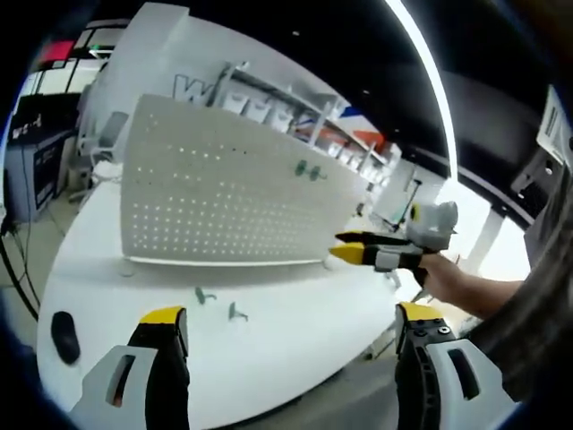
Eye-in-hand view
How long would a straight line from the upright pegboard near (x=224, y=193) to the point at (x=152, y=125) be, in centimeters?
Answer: 21.2
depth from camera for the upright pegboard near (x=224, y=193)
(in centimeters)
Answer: 39.4
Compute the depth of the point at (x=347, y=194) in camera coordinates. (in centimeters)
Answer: 62.0
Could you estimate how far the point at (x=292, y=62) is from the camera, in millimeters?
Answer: 2286
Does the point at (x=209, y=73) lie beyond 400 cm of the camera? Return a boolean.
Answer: false
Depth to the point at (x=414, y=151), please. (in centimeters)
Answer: 408.7
